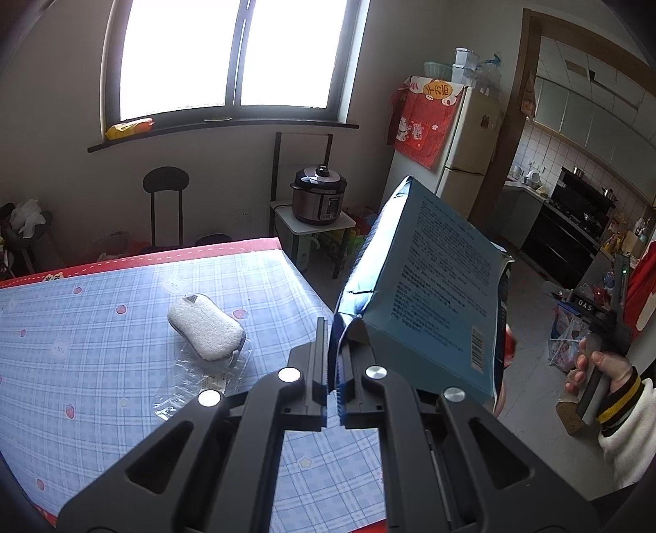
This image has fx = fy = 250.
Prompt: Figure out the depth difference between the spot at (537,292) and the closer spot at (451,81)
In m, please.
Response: From the camera, the spot at (537,292) is more distant than the spot at (451,81) by 0.91 m.

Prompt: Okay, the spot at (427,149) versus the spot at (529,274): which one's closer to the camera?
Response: Depth-wise, of the spot at (427,149) and the spot at (529,274), the nearer is the spot at (427,149).

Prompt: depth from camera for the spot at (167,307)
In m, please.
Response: Along the camera's viewing axis, the spot at (167,307) is 0.42 m out.

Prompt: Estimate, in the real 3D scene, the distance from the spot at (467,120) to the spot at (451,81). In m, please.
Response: In the real scene, the spot at (467,120) and the spot at (451,81) are separated by 0.29 m, point to point.

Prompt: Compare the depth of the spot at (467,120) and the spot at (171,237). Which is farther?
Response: Ranking the spot at (467,120) and the spot at (171,237) by depth, the farther comes out as the spot at (171,237).

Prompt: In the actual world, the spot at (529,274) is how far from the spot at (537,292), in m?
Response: The estimated distance from the spot at (537,292) to the spot at (529,274) is 0.35 m.

